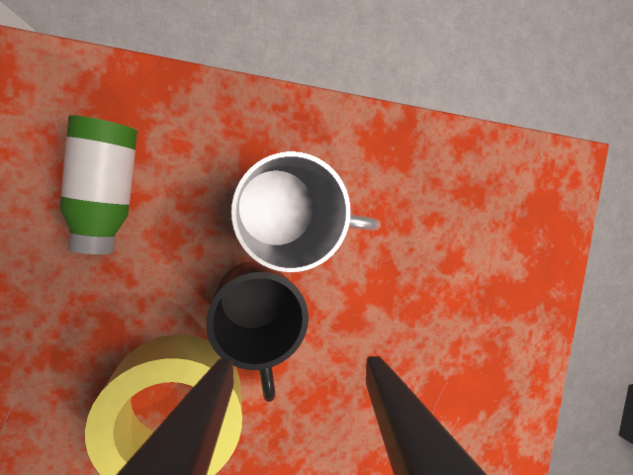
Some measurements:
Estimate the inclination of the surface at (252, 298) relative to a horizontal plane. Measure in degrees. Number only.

0

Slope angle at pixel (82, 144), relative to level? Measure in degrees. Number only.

14

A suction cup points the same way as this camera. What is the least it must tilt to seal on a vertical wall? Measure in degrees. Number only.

75

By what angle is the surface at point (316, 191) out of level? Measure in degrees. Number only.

87

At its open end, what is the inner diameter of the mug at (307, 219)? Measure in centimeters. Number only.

7.5

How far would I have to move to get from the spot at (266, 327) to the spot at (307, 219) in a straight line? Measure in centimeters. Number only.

10.6

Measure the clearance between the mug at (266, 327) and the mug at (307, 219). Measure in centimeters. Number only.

0.7

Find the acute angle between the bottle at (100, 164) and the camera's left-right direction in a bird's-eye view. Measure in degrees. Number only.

81

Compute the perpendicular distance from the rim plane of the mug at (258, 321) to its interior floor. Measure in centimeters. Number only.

6.4

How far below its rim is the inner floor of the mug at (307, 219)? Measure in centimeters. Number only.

8.6

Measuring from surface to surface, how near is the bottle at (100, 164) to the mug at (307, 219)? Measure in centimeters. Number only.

7.9

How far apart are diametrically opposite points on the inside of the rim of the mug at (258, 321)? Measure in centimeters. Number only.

6.6

